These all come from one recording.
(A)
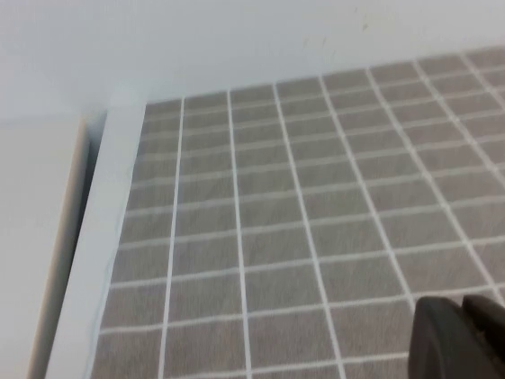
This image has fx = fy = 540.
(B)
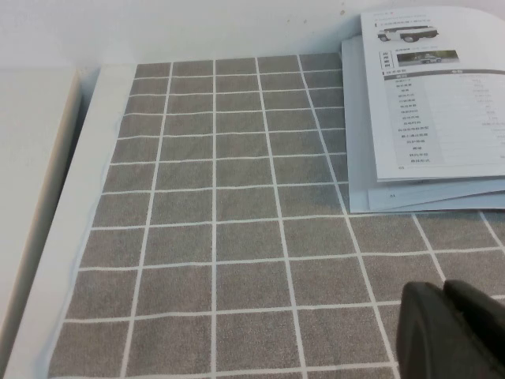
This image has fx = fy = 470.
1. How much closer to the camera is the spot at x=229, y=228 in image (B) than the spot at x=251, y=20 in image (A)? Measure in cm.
20.1 centimeters
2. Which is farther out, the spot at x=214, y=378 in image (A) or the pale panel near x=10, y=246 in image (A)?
The pale panel near x=10, y=246 in image (A)
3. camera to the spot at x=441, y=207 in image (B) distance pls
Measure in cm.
34.8 centimeters
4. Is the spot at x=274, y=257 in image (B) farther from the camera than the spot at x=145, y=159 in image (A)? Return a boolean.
False
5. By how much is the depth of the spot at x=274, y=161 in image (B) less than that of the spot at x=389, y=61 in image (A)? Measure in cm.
18.3 centimeters
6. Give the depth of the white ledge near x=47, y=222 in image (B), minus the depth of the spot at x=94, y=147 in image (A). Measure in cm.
-18.6 centimeters
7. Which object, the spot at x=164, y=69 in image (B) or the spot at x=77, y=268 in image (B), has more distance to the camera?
The spot at x=164, y=69 in image (B)
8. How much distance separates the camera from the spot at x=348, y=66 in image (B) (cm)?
52.7 centimeters
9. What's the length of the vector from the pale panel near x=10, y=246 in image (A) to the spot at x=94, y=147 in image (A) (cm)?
17.8 centimeters
